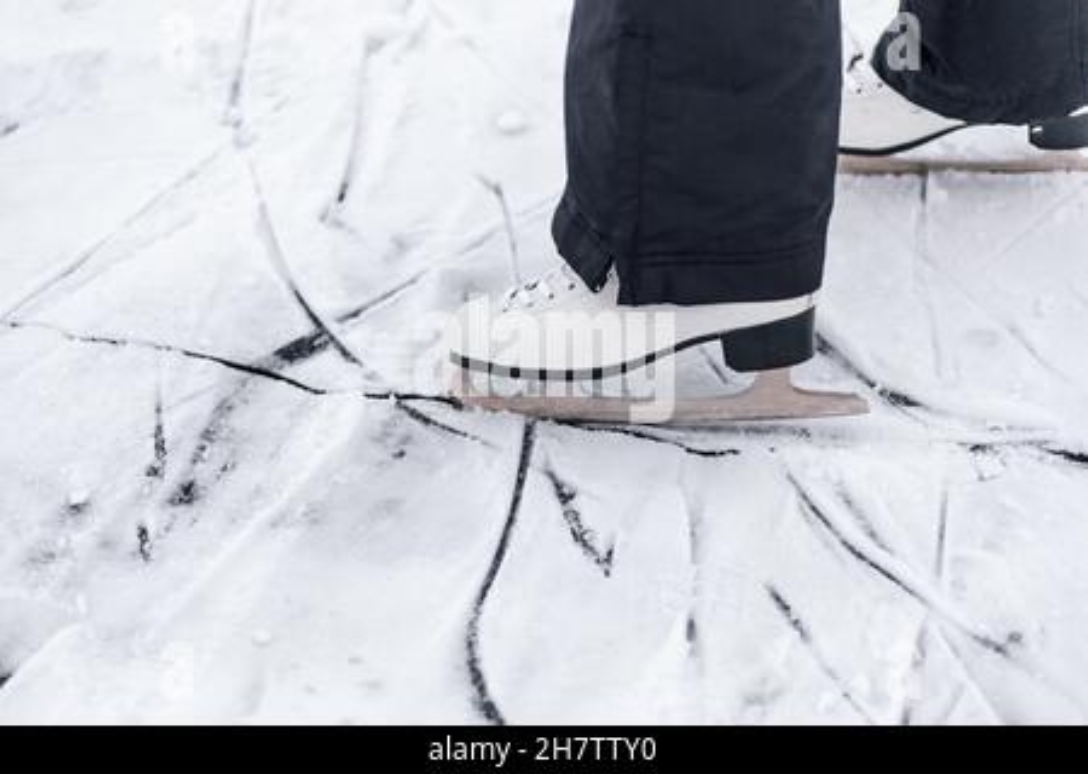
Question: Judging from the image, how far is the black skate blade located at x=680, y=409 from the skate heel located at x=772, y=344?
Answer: roughly 9 cm

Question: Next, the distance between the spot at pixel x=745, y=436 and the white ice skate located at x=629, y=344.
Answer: roughly 11 cm

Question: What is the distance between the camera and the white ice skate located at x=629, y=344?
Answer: roughly 144 cm

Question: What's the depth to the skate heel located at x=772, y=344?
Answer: roughly 143 cm

